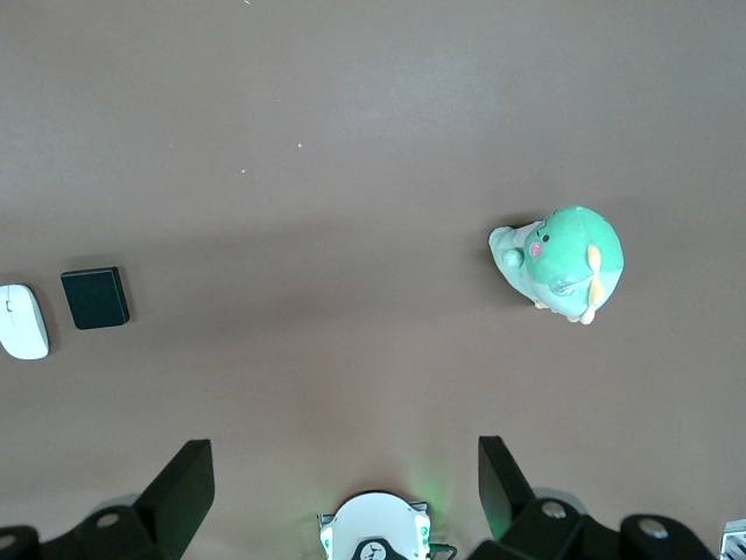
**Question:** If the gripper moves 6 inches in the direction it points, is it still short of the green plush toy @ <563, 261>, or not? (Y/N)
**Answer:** Y

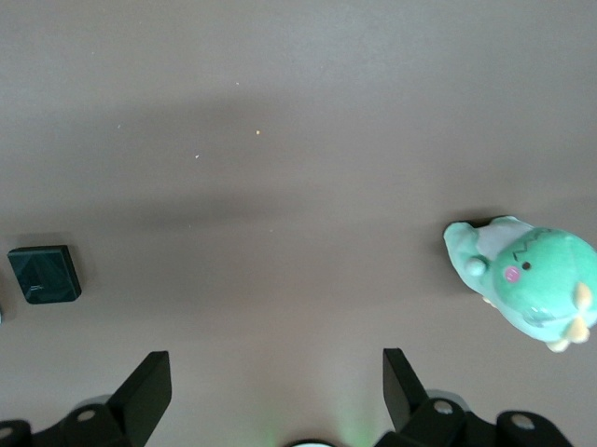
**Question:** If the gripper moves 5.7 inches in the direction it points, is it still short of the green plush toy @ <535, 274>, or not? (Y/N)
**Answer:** Y

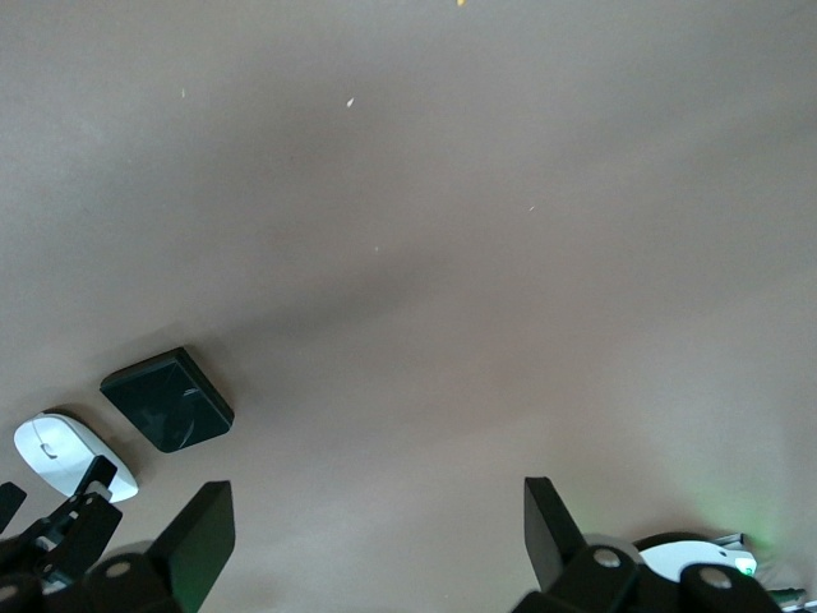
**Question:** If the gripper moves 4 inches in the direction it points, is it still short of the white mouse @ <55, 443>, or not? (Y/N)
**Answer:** Y

